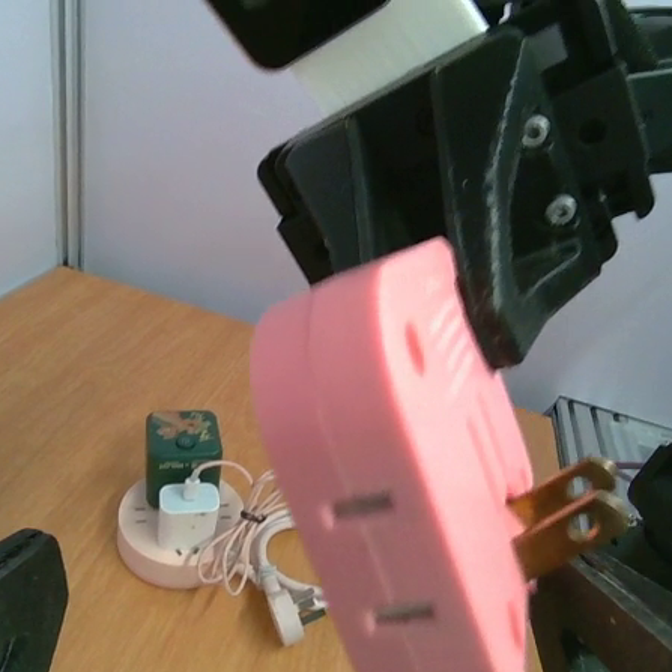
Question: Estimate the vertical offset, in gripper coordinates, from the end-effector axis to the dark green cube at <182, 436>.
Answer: 7.2in down

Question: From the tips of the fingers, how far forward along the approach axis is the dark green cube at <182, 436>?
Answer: about 12.2in

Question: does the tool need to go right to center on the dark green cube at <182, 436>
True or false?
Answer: false

